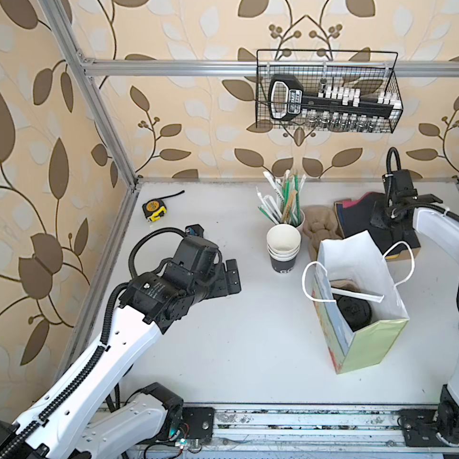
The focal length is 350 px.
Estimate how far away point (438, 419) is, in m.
0.741
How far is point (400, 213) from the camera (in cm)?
73.2
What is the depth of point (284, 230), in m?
0.917
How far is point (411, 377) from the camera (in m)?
0.837
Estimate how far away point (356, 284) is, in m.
0.894
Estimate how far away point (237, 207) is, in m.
0.891
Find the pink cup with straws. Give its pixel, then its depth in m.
(286, 208), 0.931 m
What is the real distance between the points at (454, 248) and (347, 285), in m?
0.355
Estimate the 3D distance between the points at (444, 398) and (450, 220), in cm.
35.7
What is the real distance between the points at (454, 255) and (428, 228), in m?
0.088
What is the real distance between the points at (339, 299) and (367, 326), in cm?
17.6
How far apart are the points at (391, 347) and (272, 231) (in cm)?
39.0
